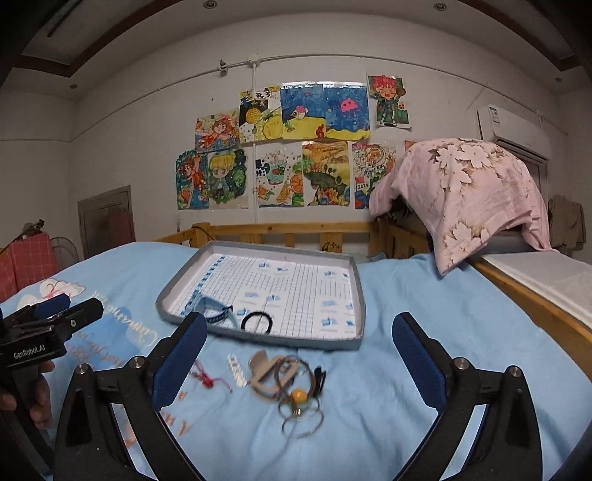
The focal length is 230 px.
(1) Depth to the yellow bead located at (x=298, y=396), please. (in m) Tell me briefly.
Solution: 0.200 metres.
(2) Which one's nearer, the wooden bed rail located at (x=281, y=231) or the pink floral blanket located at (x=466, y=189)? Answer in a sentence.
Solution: The pink floral blanket is the nearer one.
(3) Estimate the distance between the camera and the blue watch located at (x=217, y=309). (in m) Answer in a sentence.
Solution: That's 0.363 metres.
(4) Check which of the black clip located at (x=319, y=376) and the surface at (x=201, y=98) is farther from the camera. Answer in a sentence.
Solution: The surface at (x=201, y=98) sits farther back.
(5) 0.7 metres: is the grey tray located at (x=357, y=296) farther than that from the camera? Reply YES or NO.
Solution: NO.
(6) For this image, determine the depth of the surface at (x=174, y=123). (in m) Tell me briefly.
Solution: Roughly 1.183 metres.
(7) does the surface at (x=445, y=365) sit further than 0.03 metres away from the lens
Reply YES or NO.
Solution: YES.
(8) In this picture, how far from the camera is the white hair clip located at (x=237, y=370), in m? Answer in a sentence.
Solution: It's about 0.263 metres away.
